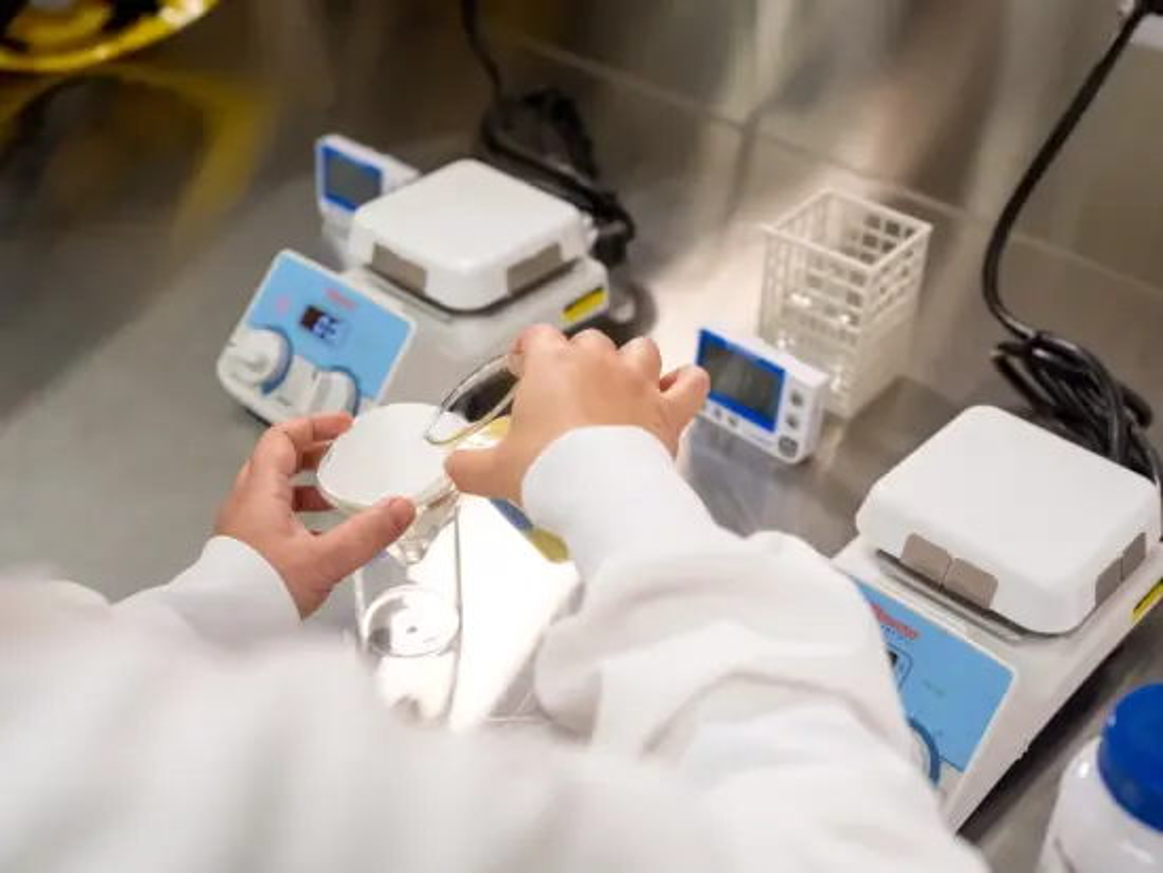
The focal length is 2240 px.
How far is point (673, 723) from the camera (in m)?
1.045
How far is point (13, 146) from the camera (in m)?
1.853
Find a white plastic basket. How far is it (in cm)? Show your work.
Pixel: (844, 292)
Edges: (838, 193), (853, 413)
Apparent size = sqrt((853 - 838)^2 + (413 - 193)^2) = 221 px
Actual size ≈ 15.0 cm
Depth = focal length * actual size / apparent size = 2240 * 15.0 / 221 = 152.0 cm
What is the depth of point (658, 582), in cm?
106.5
